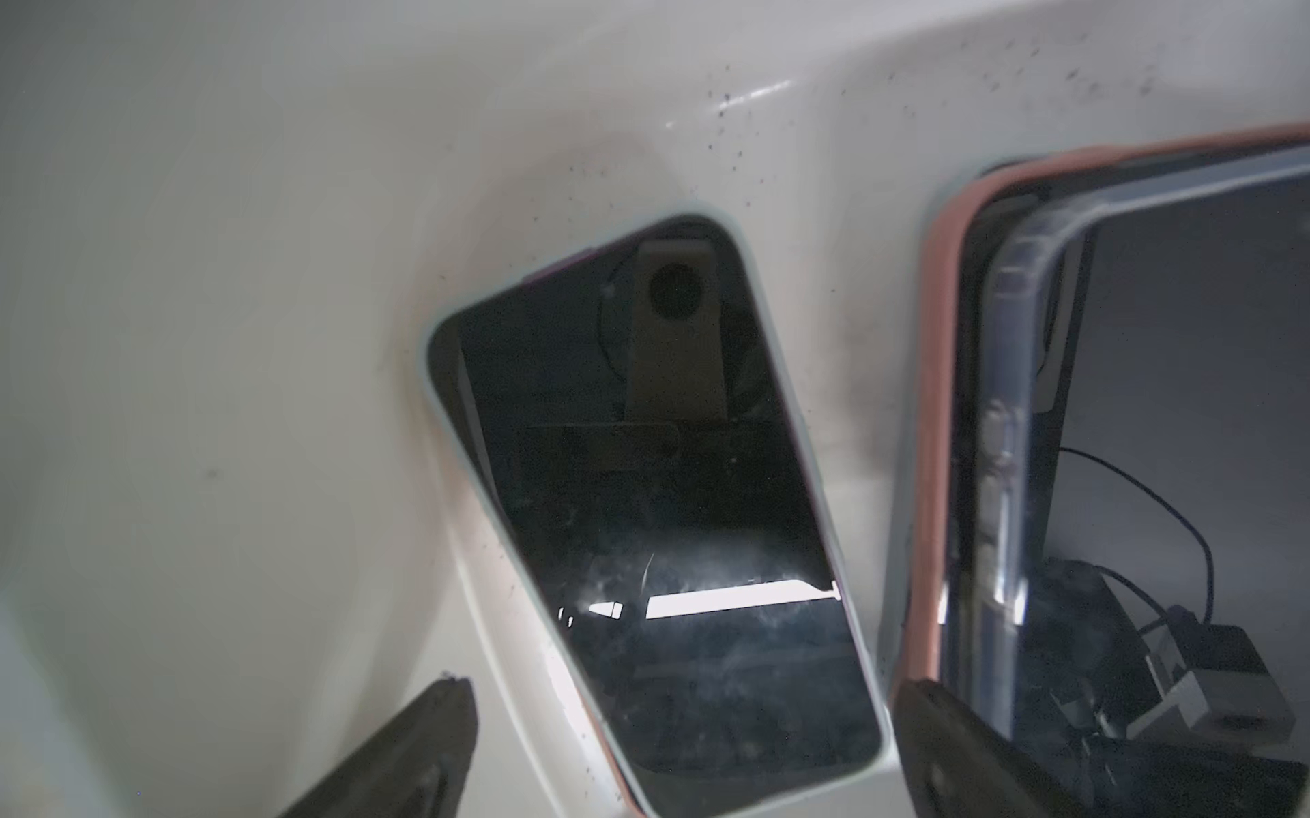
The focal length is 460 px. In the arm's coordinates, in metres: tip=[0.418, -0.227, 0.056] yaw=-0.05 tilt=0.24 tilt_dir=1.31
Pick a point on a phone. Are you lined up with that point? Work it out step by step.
Phone: at (638, 497)
Going straight down, the gripper lands at: (662, 591)
Error right in the image ≈ -0.005 m
Error up in the image ≈ 0.027 m
Image right, in the arm's axes = (cos(yaw), sin(yaw)) = (cos(-0.05), sin(-0.05)) = (0.999, -0.050)
Image up, in the arm's axes = (-sin(yaw), cos(yaw)) = (0.050, 0.999)
Move = error right × image right + error up × image up = -0.005 × (0.999, -0.050) + 0.027 × (0.050, 0.999) = (-0.004, 0.027) m
Target = tip + move = (0.418, -0.227) + (-0.004, 0.027) = (0.414, -0.200) m
Length of the move = √((-0.004)² + 0.027²) = 0.027 m
Lined up (within 0.02 m)? 0.027 ≥ 0.02, so no
